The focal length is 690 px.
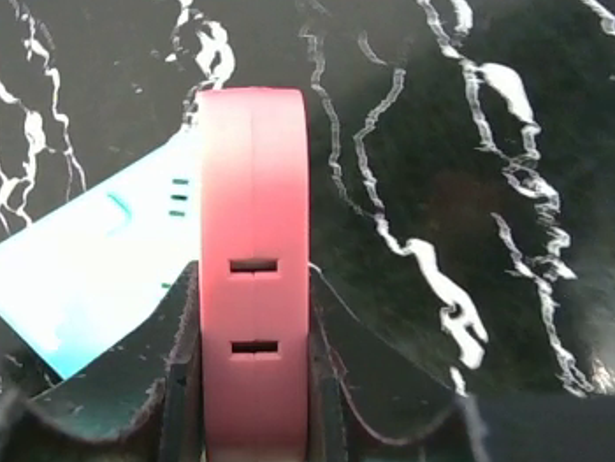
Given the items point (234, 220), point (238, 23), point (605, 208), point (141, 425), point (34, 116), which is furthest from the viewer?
point (34, 116)

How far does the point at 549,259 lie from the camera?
0.260 metres

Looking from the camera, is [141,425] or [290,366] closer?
[141,425]

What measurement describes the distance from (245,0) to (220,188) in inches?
8.61

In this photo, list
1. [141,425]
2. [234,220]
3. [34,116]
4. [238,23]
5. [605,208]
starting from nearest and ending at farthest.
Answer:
[141,425] → [234,220] → [605,208] → [238,23] → [34,116]

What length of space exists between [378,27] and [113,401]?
23.2 cm

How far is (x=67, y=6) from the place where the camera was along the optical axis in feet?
1.081

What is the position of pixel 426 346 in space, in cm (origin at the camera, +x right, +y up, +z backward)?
(4.6, -4.5, -27.6)

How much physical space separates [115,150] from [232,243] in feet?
0.779

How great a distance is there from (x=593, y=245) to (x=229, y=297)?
0.190 meters

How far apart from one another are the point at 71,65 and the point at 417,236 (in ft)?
0.617

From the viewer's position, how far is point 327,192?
28.8cm

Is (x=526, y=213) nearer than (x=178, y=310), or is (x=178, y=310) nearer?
(x=178, y=310)

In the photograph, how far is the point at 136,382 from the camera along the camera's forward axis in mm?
85

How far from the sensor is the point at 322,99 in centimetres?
28.7

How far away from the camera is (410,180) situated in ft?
0.906

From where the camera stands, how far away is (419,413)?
7.4 centimetres

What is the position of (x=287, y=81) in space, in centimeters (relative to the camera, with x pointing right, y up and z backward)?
(-0.9, 6.4, -29.2)

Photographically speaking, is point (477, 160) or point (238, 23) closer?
point (477, 160)

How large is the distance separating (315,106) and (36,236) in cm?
12.8

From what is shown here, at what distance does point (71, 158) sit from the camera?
0.330 meters

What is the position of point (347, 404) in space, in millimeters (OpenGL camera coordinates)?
(4, -20, -81)

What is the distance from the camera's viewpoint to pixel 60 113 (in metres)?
0.332
